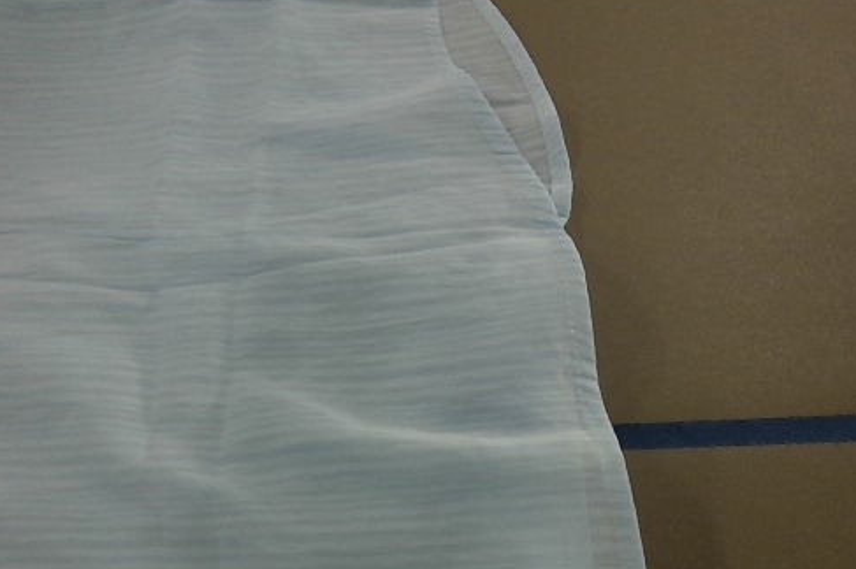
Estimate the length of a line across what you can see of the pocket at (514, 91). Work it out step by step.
Actual size ≈ 3.4 cm
Opposite edges: (475, 116), (539, 77)
Size in pixels = √((539 - 475)² + (116 - 77)²) = 75 px
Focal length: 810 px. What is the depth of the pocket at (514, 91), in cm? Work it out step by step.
Depth = focal length × actual size / size in pixels = 810 × 3.4 / 75 = 36.7 cm
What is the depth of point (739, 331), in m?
0.300
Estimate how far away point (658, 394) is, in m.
0.297
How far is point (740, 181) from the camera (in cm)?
32.2
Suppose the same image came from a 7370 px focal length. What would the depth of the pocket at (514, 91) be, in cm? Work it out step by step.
Depth = focal length × actual size / size in pixels = 7370 × 3.4 / 75 = 334.1 cm
